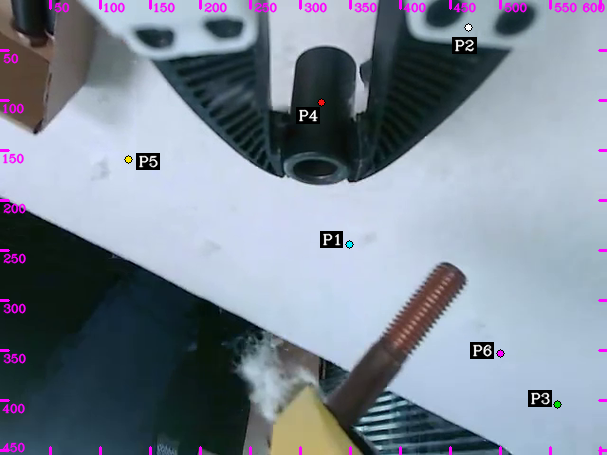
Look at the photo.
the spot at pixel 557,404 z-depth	19.6 inches
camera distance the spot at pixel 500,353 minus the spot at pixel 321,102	12.0 inches
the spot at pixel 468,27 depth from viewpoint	2.9 inches
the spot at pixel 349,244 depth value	13.9 inches
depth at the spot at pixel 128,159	13.1 inches
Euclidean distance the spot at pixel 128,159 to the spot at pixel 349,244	7.4 inches
